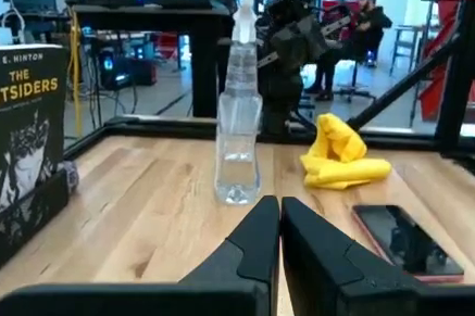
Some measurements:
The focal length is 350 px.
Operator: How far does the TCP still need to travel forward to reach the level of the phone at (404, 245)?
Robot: ~25.1 cm.
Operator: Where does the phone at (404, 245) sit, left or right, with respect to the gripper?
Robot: Right.
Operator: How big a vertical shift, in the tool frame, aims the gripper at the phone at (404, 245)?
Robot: Down 18.7 cm.
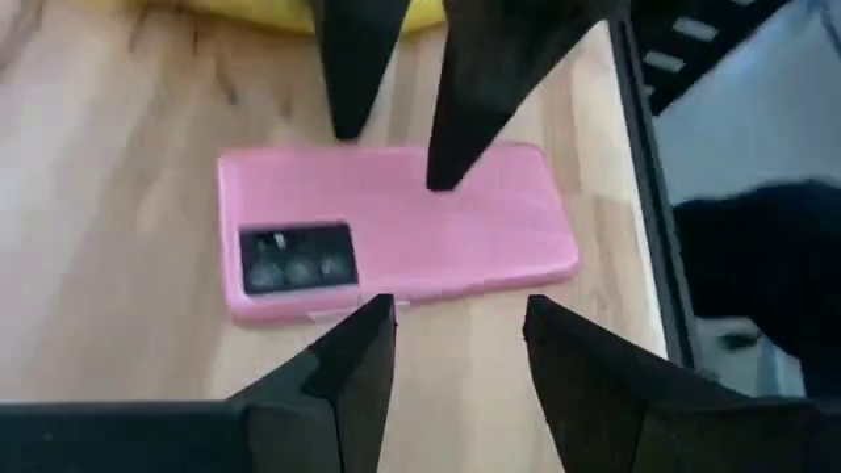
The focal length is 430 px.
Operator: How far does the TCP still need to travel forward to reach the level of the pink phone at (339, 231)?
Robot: ~5.9 cm.
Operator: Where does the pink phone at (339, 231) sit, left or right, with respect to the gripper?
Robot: Left.
